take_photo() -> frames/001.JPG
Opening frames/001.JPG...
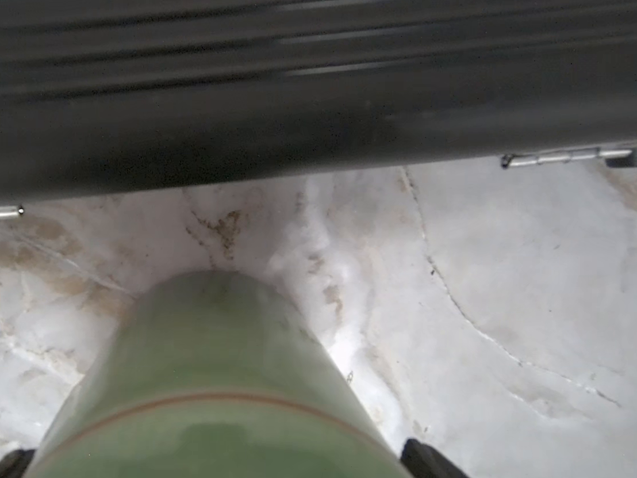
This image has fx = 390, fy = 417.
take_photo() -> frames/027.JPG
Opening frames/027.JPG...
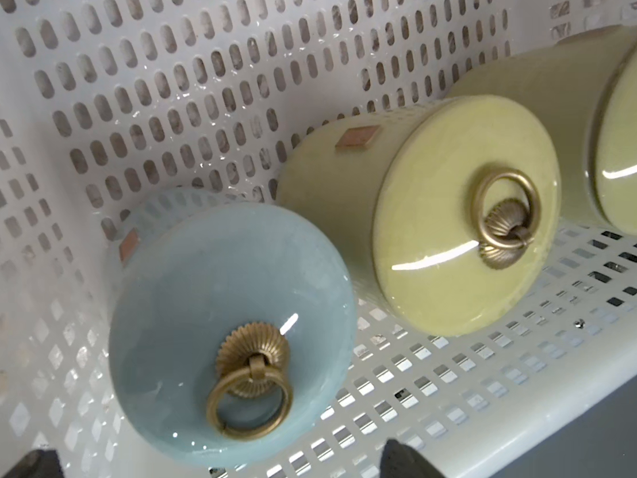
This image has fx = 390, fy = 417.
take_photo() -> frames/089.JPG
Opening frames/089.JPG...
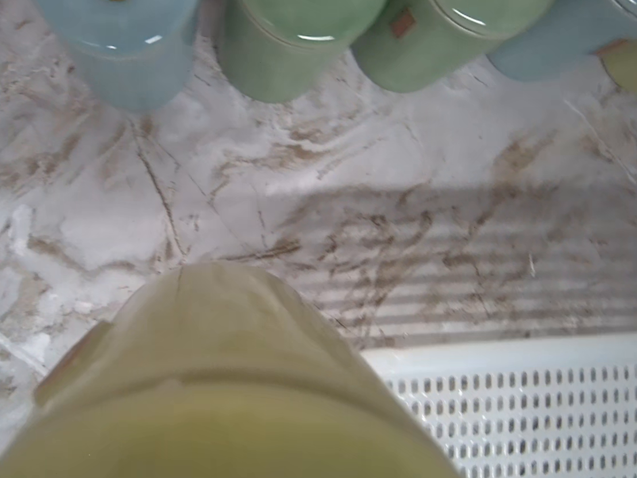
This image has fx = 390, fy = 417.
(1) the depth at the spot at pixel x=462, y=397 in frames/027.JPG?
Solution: 18.8 centimetres
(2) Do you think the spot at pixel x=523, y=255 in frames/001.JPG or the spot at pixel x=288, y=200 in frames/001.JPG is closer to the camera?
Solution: the spot at pixel x=288, y=200 in frames/001.JPG
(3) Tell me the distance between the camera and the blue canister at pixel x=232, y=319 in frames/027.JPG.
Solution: 10.3 centimetres
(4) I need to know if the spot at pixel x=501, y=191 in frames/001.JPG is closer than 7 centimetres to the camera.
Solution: no
